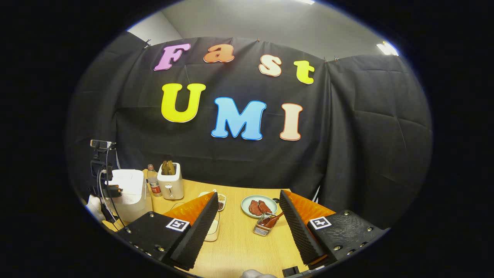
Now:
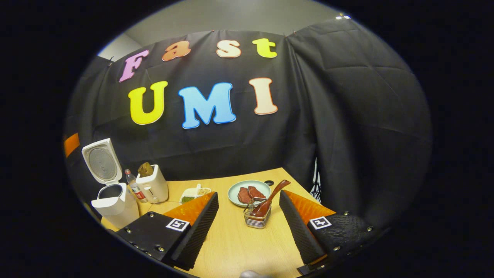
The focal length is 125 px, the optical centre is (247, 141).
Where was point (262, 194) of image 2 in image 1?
[269, 209]
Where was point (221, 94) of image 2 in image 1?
[254, 112]
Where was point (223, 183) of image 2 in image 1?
[237, 193]
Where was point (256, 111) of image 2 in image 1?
[281, 135]
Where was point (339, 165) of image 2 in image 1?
[337, 196]
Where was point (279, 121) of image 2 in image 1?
[299, 148]
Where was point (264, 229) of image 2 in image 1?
[266, 237]
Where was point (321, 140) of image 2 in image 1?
[329, 172]
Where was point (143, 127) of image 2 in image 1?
[172, 123]
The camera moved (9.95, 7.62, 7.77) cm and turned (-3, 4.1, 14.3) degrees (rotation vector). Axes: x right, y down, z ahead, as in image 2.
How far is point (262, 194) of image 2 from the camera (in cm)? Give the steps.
Same point in image 1: (269, 209)
Lens distortion: too large to triangulate
Depth: about 50.4 cm
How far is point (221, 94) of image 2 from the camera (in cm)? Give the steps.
Same point in image 1: (254, 112)
Lens distortion: too large to triangulate
Depth: about 73.4 cm
